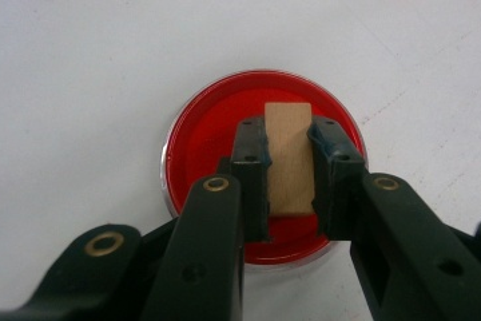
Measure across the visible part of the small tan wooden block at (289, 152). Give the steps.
Real span ≈ 3.9 cm
Opposite edges: (287, 104), (292, 216)
Apparent span = sqrt((292 - 287)^2 + (216 - 104)^2) = 112 px
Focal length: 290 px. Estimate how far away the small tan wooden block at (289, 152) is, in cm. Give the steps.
Distance from the camera = focal length * real span / apparent span = 290 * 3.9 / 112 = 10.1 cm
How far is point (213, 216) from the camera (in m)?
0.07
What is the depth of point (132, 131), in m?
0.12
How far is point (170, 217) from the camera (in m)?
0.12
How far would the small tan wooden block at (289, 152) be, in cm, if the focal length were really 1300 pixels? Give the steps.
Distance from the camera = focal length * real span / apparent span = 1300 * 3.9 / 112 = 45.3 cm
